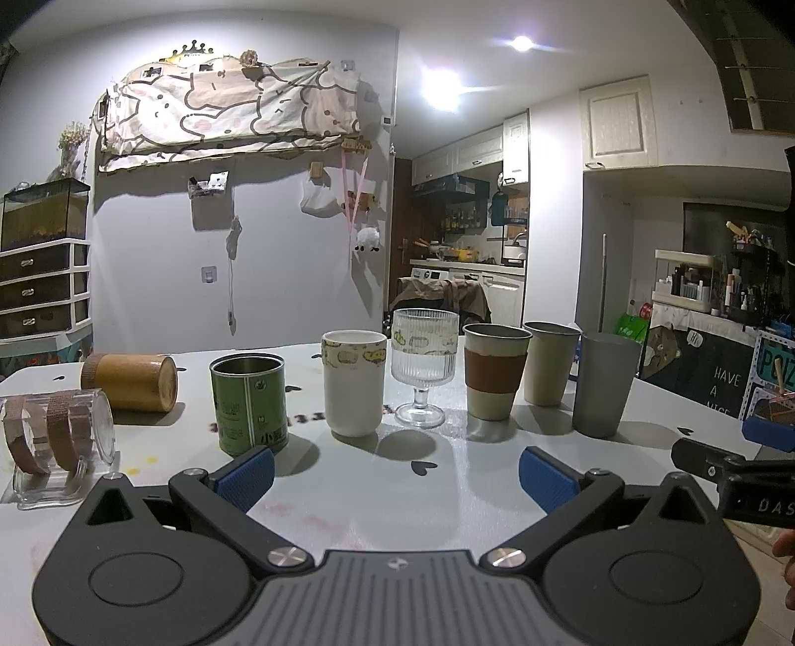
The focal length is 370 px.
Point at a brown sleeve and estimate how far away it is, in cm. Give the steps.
Location: (495, 376)
Opposite edges: (465, 369), (521, 374)
Size in the image = √((521 - 465)² + (374 - 369)²) = 56 px
Real size ≈ 6.3 cm
Depth = focal length × real size / size in the image = 370 × 6.3 / 56 = 41.6 cm
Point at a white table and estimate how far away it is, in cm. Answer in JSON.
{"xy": [348, 477], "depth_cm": 29.4}
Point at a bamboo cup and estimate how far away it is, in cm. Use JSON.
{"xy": [130, 381], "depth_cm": 33.8}
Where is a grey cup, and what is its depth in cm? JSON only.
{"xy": [604, 384], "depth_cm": 35.1}
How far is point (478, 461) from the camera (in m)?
0.327
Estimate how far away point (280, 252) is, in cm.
118.3
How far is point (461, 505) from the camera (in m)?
0.264
